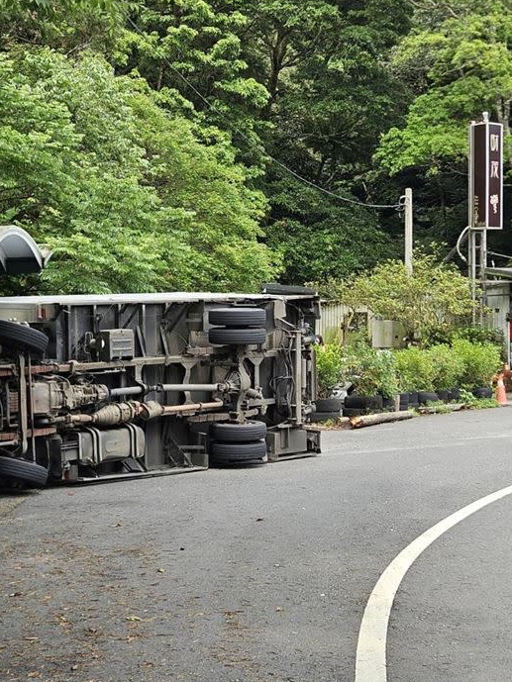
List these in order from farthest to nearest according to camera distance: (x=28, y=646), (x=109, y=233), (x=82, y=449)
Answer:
(x=109, y=233)
(x=82, y=449)
(x=28, y=646)

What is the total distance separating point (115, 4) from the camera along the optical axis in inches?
389

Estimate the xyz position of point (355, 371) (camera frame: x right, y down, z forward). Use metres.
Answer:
(2.26, 0.70, 24.63)

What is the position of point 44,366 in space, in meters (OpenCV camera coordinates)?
(-2.59, 0.31, 13.10)

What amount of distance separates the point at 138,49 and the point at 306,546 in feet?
94.1

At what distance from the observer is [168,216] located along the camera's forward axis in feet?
76.3

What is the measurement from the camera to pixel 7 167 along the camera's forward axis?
18.6 meters

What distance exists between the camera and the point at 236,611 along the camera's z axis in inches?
281

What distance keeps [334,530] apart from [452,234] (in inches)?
1388

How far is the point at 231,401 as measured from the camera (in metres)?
15.4

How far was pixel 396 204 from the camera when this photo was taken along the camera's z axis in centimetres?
4330

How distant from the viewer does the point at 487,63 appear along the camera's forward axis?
122 feet

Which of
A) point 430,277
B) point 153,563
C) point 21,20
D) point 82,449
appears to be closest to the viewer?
point 153,563

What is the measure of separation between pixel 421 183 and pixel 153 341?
3290cm

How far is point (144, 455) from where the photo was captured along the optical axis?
1446cm

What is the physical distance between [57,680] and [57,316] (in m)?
8.35

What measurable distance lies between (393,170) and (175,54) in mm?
9241

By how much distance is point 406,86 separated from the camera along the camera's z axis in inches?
1684

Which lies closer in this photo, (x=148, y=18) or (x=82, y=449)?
(x=82, y=449)

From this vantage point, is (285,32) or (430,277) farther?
(285,32)

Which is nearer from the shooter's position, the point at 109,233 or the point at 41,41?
the point at 109,233

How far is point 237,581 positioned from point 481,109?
34005mm

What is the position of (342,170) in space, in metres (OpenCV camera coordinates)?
(3.49, -6.90, 43.46)
